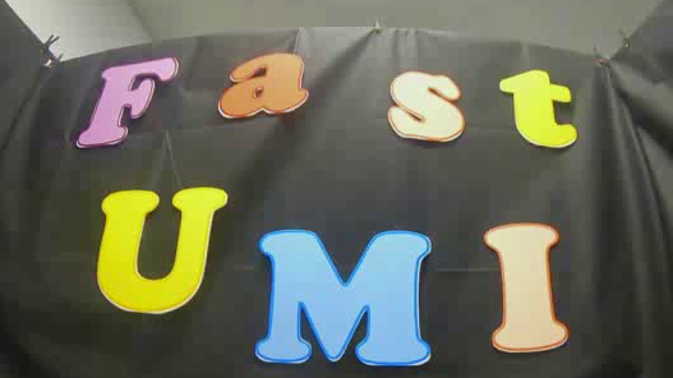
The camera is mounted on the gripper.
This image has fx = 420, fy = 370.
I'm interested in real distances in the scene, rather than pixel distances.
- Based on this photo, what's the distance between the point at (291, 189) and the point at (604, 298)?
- roughly 74.0 centimetres
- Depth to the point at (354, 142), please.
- roughly 94.9 centimetres
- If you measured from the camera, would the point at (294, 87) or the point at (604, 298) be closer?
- the point at (604, 298)
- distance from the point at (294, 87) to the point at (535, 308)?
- roughly 83.8 centimetres
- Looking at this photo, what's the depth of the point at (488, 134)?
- roughly 93.6 centimetres
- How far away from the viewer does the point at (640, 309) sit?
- roughly 64.5 centimetres
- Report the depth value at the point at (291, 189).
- roughly 90.3 centimetres
